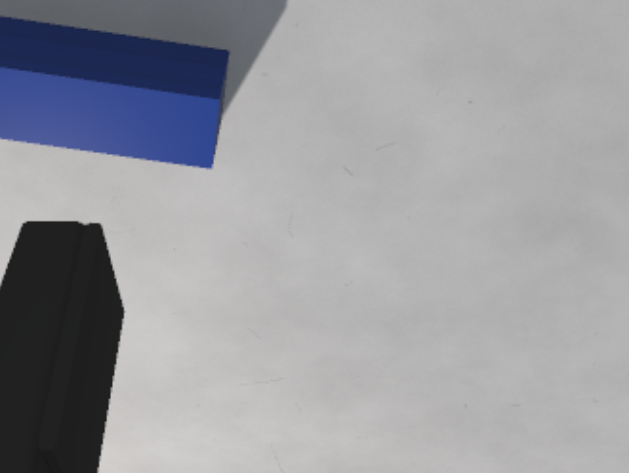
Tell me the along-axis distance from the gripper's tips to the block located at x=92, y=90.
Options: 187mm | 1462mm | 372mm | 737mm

187mm

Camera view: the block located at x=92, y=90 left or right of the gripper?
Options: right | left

left

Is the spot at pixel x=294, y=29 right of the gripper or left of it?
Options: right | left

left

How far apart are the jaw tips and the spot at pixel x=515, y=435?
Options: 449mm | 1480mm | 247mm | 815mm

449mm

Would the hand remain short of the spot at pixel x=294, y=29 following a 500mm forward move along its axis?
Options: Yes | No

No

